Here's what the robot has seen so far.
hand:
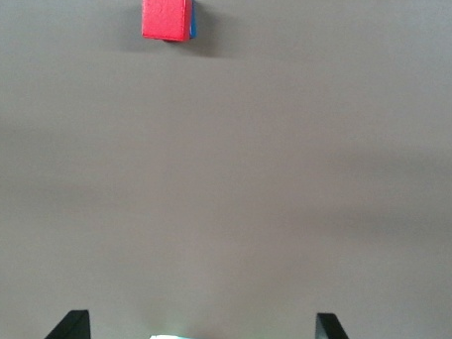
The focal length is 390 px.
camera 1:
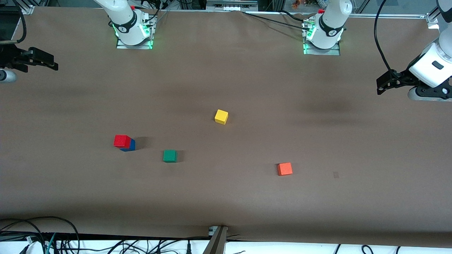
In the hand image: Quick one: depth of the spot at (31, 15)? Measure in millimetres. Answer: ~543 millimetres
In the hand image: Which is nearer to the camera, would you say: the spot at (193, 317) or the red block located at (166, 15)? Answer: the red block located at (166, 15)
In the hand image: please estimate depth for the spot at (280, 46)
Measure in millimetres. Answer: ~532 millimetres
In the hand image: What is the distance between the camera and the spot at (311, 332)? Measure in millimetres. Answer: ~676 millimetres
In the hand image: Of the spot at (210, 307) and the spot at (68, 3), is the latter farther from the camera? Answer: no
